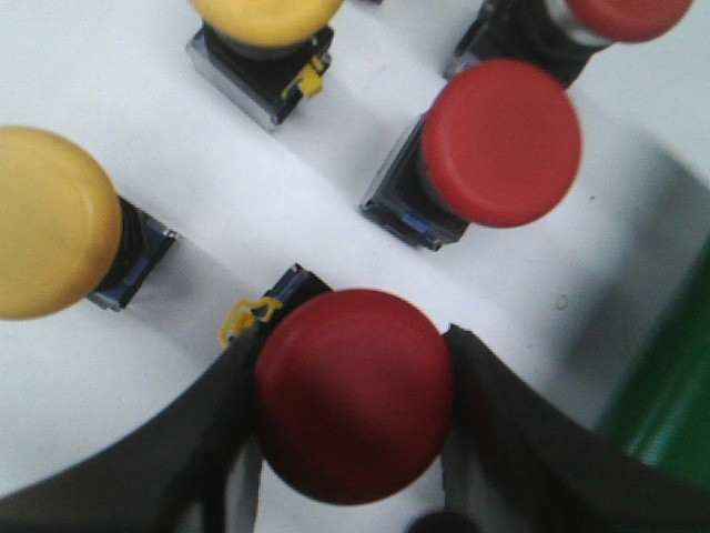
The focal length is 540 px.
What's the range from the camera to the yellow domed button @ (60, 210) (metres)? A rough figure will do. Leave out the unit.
0.11
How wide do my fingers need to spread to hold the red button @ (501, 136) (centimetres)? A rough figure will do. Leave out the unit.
4
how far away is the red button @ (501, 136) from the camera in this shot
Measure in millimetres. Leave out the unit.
124
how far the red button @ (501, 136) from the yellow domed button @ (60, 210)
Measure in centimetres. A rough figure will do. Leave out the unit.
9
